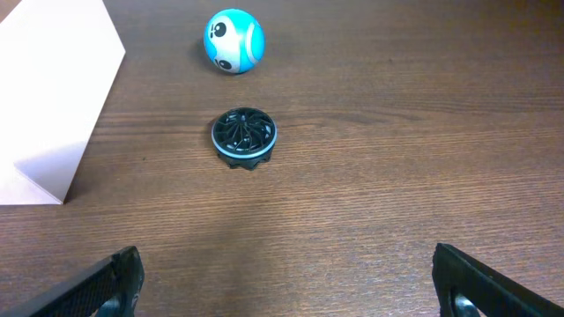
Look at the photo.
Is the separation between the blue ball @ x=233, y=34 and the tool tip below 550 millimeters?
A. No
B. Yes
B. Yes
